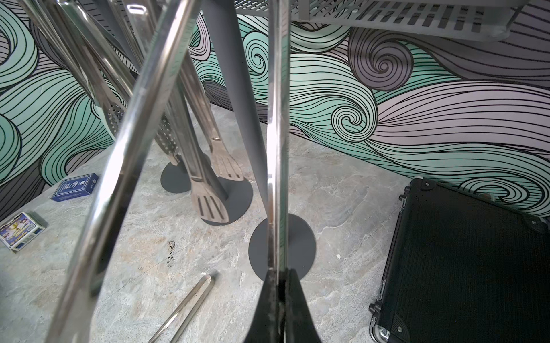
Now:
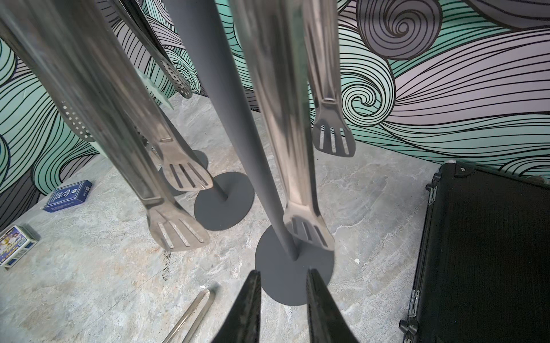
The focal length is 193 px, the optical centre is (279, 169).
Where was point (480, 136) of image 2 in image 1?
[443, 158]
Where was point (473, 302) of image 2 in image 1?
[425, 289]
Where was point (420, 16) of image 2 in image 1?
[397, 59]
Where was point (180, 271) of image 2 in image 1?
[183, 259]
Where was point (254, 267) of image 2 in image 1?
[248, 259]
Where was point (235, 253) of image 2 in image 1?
[233, 245]
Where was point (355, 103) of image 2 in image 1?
[344, 121]
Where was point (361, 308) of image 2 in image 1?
[339, 295]
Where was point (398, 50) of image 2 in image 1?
[380, 83]
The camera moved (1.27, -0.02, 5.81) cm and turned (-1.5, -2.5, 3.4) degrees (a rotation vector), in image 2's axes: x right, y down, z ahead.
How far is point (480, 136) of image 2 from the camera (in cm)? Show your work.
Match in image 1: (443, 158)
Lens distortion: small
Without the rotation = (443, 158) rotated by (1.5, 2.5, -3.4) degrees = (457, 142)
Disparity in x = 457 - 480 = -23 px
Pixels from centre = 457 - 279 = 178 px
Depth = (focal length * move right - pixels from centre * move ahead) / disparity = (193 * 1.27 - 178 * 5.81) / (-23) = (245.11 - 1034.18) / (-23) = -789.07 / (-23) = 34.3 cm
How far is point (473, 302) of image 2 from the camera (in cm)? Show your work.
Match in image 1: (425, 289)
Lens distortion: small, but non-square pixels can throw off triangulation
Depth by eye ≈ 23.4 cm
